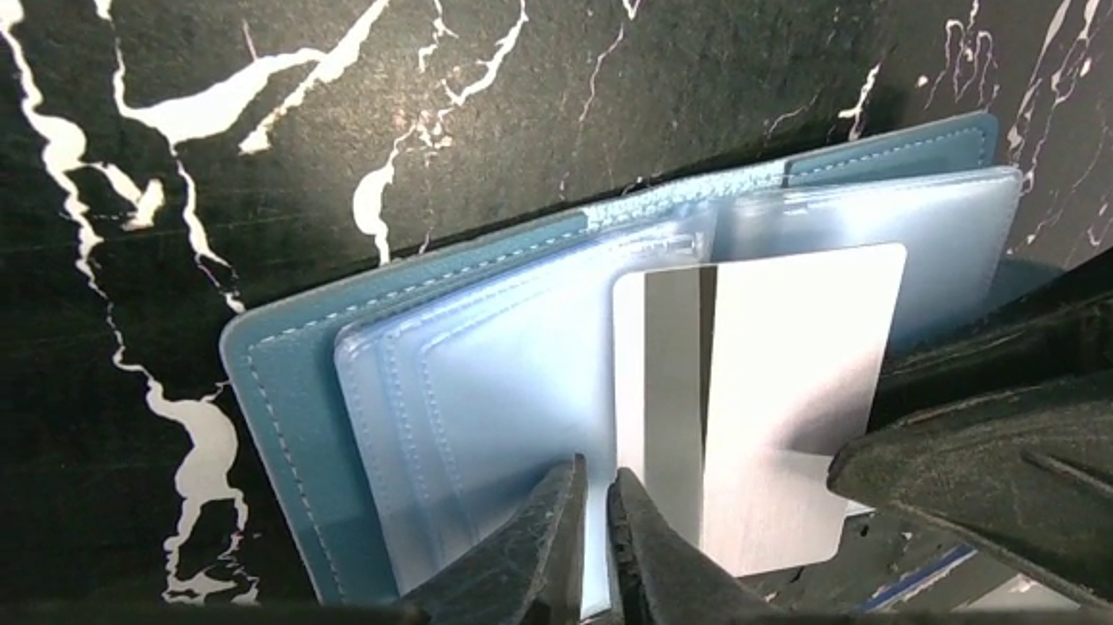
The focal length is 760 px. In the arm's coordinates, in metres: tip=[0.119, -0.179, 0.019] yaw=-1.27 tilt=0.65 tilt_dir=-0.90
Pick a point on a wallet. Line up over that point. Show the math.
Wallet: pixel (412, 391)
Going straight down, the gripper lands at: (568, 453)
Offset right in the picture ≈ -0.032 m
Offset up in the picture ≈ 0.036 m
Picture right, in the arm's axes = (cos(yaw), sin(yaw)) = (cos(-1.27), sin(-1.27)) = (0.296, -0.955)
Picture up, in the arm's axes = (-sin(yaw), cos(yaw)) = (0.955, 0.296)
Move = offset right · picture right + offset up · picture up = -0.032 · (0.296, -0.955) + 0.036 · (0.955, 0.296) = (0.025, 0.041) m
New position = tip + move = (0.119, -0.179) + (0.025, 0.041) = (0.144, -0.138) m
Distance to move = √(0.025² + 0.041²) = 0.048 m
Lined up before the move (within 0.02 m)? 0.048 ≥ 0.02, so no
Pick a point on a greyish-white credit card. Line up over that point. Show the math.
Greyish-white credit card: pixel (744, 358)
Going straight down, the gripper lands at: (568, 453)
Offset right in the picture ≈ 0.028 m
Offset up in the picture ≈ 0.024 m
Picture right, in the arm's axes = (cos(yaw), sin(yaw)) = (cos(-1.27), sin(-1.27)) = (0.296, -0.955)
Picture up, in the arm's axes = (-sin(yaw), cos(yaw)) = (0.955, 0.296)
Move = offset right · picture right + offset up · picture up = 0.028 · (0.296, -0.955) + 0.024 · (0.955, 0.296) = (0.031, -0.020) m
New position = tip + move = (0.119, -0.179) + (0.031, -0.020) = (0.150, -0.199) m
Distance to move = √(0.031² + (-0.020)²) = 0.037 m
Lined up before the move (within 0.02 m)? 0.037 ≥ 0.02, so no
